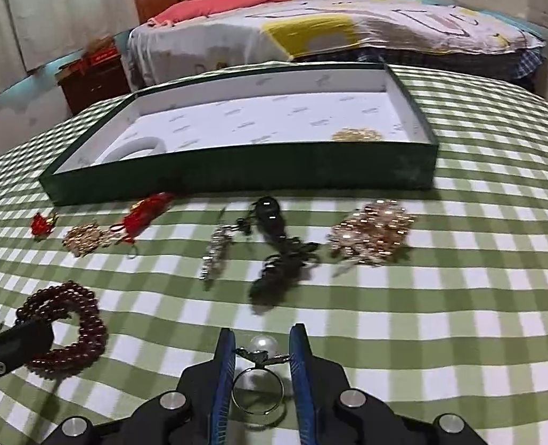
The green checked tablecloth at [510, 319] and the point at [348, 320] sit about 8.5 centimeters from each other.
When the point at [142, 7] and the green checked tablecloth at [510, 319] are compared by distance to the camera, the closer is the green checked tablecloth at [510, 319].
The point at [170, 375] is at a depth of 12.9 centimeters.
